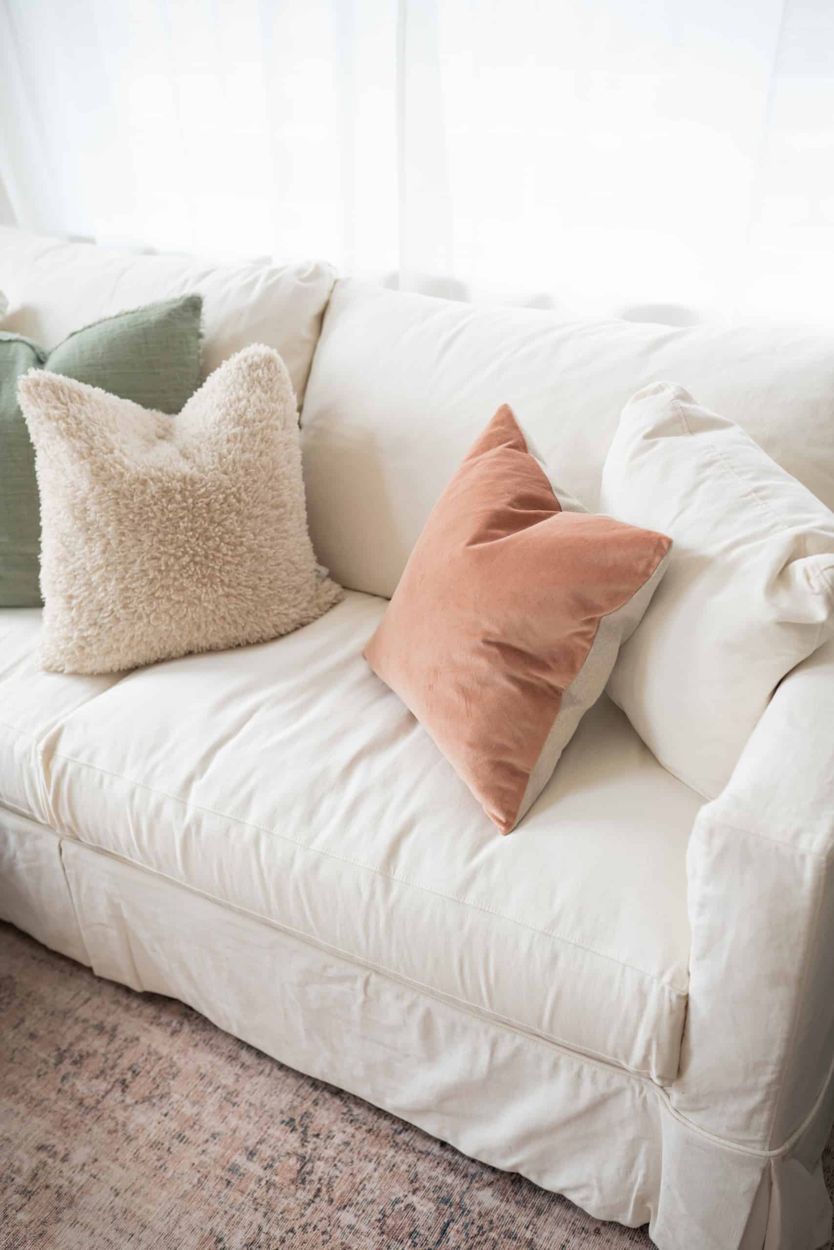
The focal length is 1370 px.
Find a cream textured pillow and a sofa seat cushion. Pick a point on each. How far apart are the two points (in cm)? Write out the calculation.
Cream textured pillow: pixel (172, 519), depth ≈ 184.8 cm
Sofa seat cushion: pixel (393, 834), depth ≈ 155.3 cm
Offset in the image plane ≈ 48.7 cm
Depth offset = 184.8 − 155.3 = 29.5 cm
Total distance = √(offset in the image plane² + depth offset²) = √(48.7² + 29.5²) = 56.9 cm
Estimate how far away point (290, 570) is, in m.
1.954
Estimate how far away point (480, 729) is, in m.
1.534
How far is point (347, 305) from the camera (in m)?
2.132
